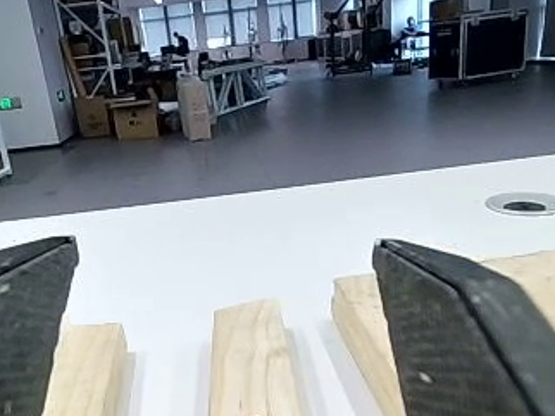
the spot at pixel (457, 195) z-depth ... 0.48 meters
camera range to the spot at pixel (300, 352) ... 0.26 meters
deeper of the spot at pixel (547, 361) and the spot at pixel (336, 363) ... the spot at pixel (336, 363)
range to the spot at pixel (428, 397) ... 0.08 meters
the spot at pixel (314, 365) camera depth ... 0.25 meters
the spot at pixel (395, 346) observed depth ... 0.09 meters
